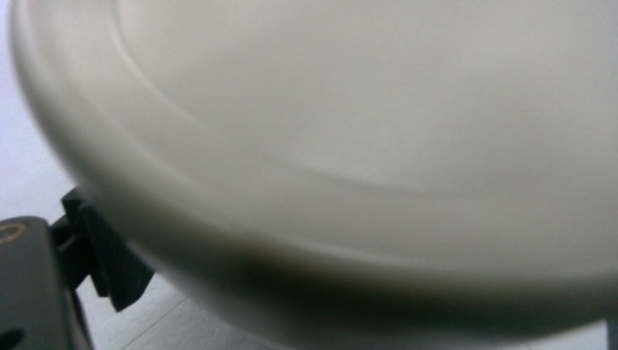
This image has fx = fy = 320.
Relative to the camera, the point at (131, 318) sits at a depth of 5 inches.
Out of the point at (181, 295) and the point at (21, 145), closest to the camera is the point at (181, 295).
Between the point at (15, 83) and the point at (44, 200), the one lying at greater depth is the point at (15, 83).
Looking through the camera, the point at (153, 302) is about 5 inches away.
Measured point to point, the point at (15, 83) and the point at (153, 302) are 6 inches apart.
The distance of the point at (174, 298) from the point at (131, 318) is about 1 inch.
